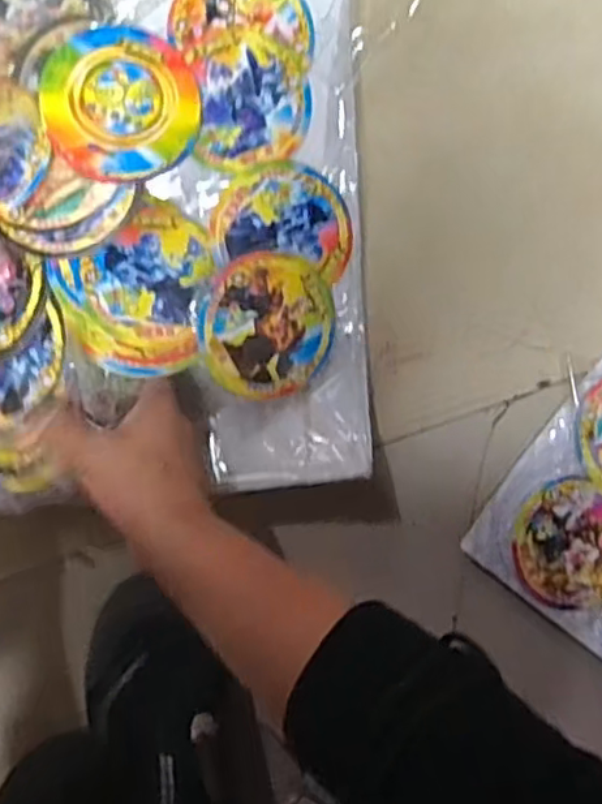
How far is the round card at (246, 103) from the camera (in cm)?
53.4
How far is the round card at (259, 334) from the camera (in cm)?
53.1
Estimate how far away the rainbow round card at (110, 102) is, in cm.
51.1
